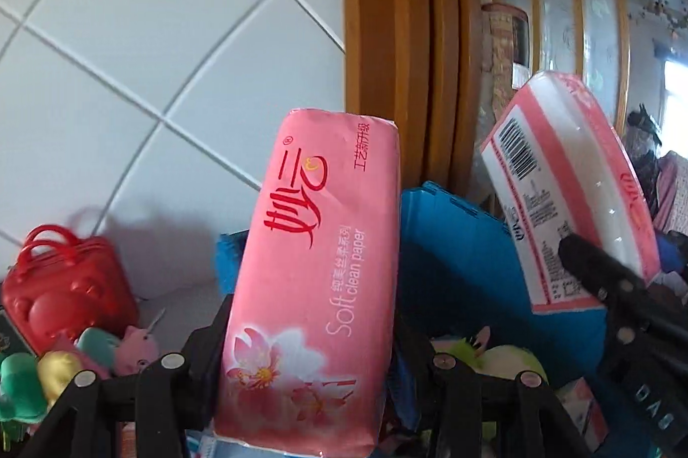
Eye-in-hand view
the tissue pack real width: 4.8 cm
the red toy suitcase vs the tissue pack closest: The tissue pack
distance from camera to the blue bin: 45.2 cm
